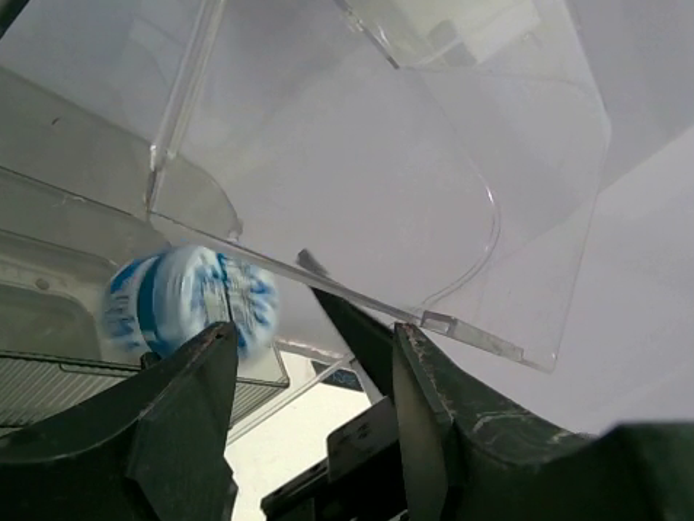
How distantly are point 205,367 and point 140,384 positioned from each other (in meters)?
0.018

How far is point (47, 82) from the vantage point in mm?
331

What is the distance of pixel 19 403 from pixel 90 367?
35 millimetres

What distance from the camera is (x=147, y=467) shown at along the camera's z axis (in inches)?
3.17

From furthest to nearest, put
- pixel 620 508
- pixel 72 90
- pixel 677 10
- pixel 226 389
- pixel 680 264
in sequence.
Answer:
pixel 680 264, pixel 677 10, pixel 72 90, pixel 226 389, pixel 620 508

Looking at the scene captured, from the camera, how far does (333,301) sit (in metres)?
0.238

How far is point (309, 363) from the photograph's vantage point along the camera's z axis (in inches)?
29.01

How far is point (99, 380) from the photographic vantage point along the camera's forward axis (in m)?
0.253

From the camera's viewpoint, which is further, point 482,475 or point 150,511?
point 150,511

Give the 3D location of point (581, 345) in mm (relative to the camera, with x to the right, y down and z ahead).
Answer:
(297, 108, 729)

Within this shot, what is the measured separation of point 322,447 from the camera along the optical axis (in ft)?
2.095

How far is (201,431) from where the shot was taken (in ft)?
0.362

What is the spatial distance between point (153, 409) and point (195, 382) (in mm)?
20

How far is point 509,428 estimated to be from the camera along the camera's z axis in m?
0.079

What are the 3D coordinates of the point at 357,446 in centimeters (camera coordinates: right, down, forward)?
(0.4, 7.8, 23.9)

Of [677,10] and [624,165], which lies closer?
[677,10]

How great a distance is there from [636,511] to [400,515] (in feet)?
0.561
